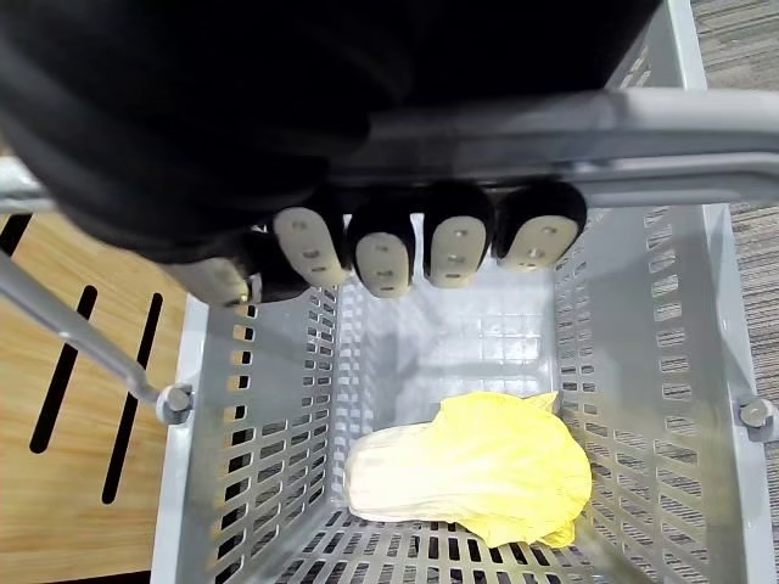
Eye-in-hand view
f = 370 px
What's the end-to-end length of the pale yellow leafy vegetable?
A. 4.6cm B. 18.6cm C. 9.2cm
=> B.
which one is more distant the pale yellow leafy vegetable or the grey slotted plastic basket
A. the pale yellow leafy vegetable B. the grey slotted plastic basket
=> A.
